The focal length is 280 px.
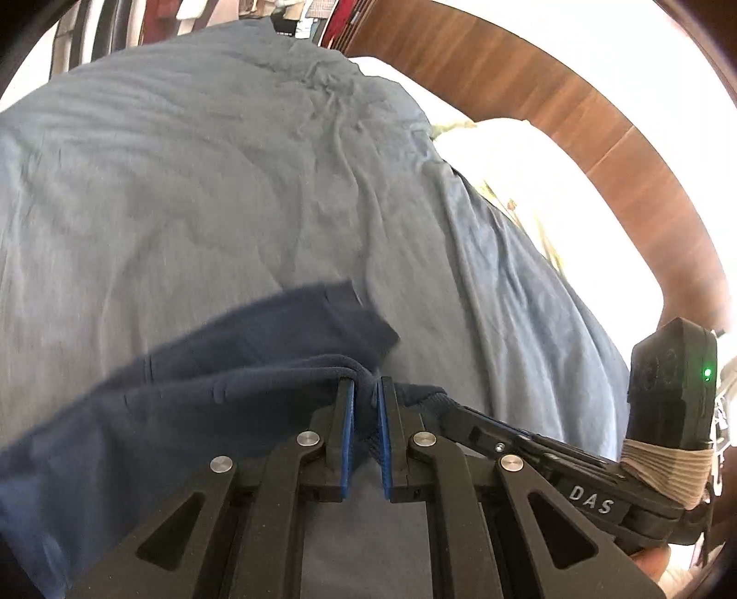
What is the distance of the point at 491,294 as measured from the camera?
14.39 inches

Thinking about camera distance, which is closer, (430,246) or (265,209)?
(265,209)

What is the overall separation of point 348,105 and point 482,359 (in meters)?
0.525

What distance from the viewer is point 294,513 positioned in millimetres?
52

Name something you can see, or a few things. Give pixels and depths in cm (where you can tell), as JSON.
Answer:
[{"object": "light blue bed sheet", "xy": [184, 184], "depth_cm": 25.7}, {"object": "white pillow", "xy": [507, 161], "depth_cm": 44.6}, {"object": "wooden headboard", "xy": [553, 92]}]

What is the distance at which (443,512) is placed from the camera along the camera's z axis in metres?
0.052

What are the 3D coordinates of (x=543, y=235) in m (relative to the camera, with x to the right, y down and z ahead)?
(0.320, -0.140, 0.429)

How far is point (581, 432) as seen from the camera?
0.907 ft

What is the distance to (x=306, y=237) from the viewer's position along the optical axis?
0.285m

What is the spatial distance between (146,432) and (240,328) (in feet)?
0.379

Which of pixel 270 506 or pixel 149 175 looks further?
pixel 149 175

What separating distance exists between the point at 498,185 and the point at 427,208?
0.620ft

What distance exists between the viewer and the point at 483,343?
0.300m

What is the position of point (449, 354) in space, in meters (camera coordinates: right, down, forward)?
(0.087, 0.043, 0.289)

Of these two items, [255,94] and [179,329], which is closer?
[179,329]

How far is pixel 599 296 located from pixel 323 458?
53.2cm

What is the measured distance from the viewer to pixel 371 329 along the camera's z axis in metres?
0.242

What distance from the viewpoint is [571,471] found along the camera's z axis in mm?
80
